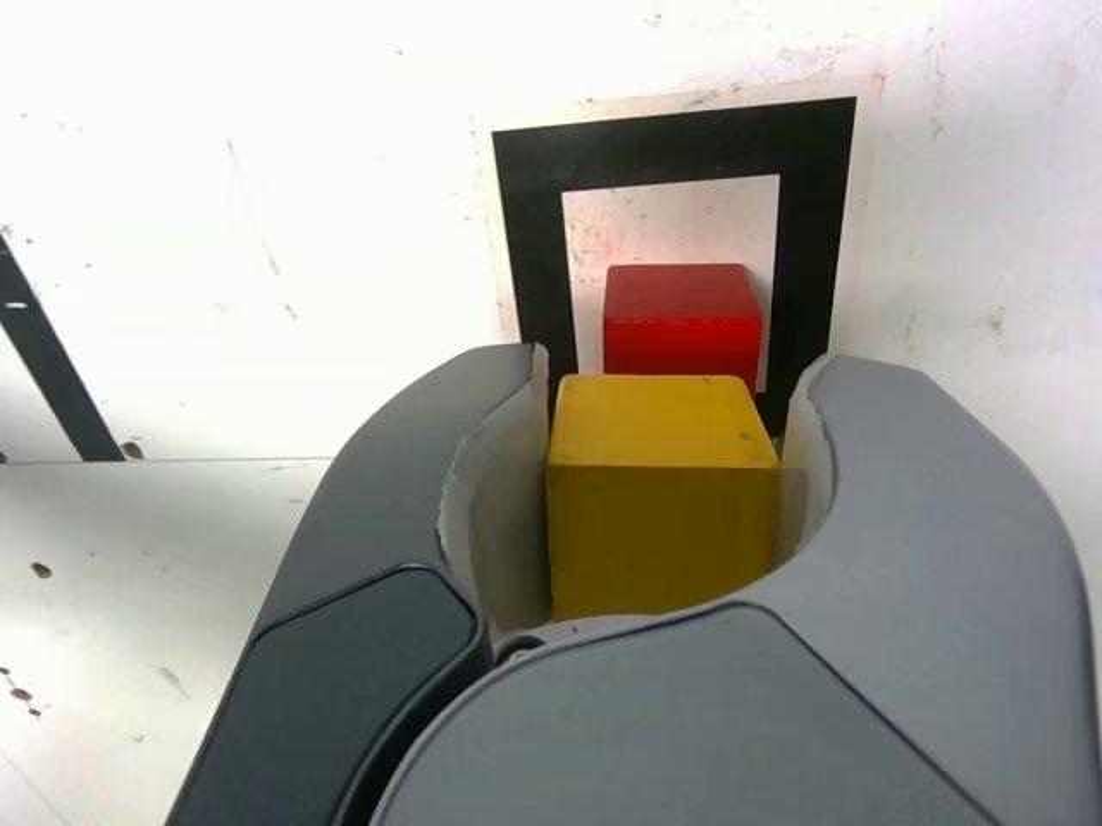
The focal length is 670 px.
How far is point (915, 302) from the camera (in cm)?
20.1
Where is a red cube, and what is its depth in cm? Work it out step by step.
Pixel: (679, 319)
Endpoints: (605, 313), (762, 331)
Apparent size = sqrt((762 - 605)^2 + (331 - 313)^2) = 158 px
Actual size ≈ 4.0 cm
Depth = focal length * actual size / apparent size = 670 * 4.0 / 158 = 17.0 cm
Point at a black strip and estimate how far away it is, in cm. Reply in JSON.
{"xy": [24, 319], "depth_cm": 23.9}
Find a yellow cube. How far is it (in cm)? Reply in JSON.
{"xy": [663, 474], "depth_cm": 11.3}
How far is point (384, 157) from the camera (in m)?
0.196
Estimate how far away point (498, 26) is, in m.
0.175
